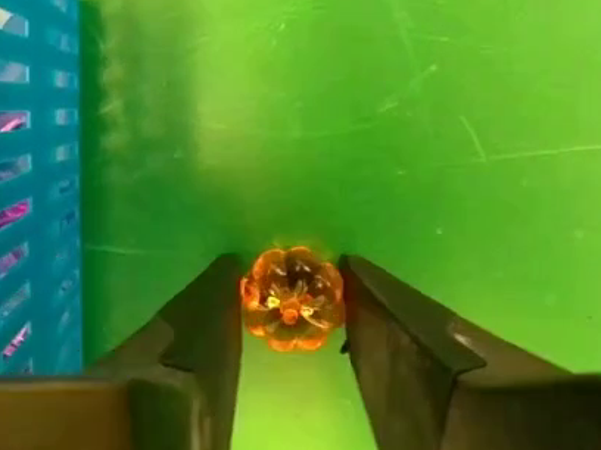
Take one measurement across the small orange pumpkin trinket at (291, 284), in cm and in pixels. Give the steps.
Physical size ≈ 2.1 cm
Edge pixels: (289, 248), (295, 350)
Size in pixels = sqrt((295 - 289)^2 + (350 - 248)^2) = 102 px
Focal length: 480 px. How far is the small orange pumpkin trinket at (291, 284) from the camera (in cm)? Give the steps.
Distance from the camera = focal length * physical size / size in pixels = 480 * 2.1 / 102 = 9.9 cm
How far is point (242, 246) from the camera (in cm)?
10.6
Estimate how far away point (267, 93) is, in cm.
10.0
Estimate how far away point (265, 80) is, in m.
0.10
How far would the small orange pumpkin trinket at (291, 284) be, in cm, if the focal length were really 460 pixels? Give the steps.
Distance from the camera = focal length * physical size / size in pixels = 460 * 2.1 / 102 = 9.5 cm
